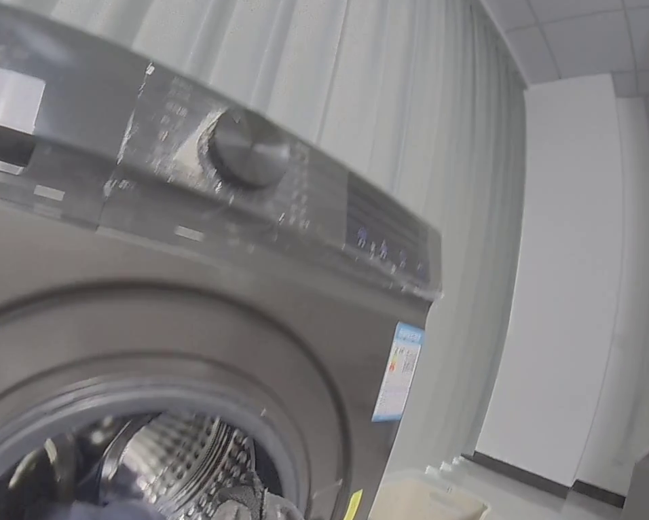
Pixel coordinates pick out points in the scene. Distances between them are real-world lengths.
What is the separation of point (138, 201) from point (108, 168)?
0.086 ft

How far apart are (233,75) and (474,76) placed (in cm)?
168.9

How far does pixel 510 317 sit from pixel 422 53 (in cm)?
177.5

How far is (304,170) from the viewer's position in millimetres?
284

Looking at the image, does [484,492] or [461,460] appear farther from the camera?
[461,460]

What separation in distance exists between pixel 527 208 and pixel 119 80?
2872mm

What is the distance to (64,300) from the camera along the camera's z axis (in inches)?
6.68

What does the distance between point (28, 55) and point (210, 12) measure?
841 mm

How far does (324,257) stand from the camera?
295 millimetres

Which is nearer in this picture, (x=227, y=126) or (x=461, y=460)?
(x=227, y=126)

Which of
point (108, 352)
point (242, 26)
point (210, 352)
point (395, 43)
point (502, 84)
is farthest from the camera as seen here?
point (502, 84)

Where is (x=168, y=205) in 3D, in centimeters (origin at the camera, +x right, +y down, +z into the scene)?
(-9.4, -3.6, 20.4)

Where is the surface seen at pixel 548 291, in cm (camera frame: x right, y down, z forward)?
(153.5, 16.7, 226.4)

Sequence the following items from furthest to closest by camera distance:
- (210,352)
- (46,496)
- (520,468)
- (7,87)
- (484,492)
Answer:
(520,468), (484,492), (46,496), (210,352), (7,87)

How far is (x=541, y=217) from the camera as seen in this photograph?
2443 mm

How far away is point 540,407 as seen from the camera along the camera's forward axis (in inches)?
81.11

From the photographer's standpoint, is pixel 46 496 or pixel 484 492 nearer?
pixel 46 496

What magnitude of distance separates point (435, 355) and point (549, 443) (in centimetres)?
122.0

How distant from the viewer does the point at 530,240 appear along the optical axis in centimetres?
244.6

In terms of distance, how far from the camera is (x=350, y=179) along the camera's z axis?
326 millimetres

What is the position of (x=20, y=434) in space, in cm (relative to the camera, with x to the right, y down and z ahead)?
(-17.6, 10.0, 14.1)

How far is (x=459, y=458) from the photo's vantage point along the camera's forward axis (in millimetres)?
2100

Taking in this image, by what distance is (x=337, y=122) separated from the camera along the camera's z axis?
1101 millimetres
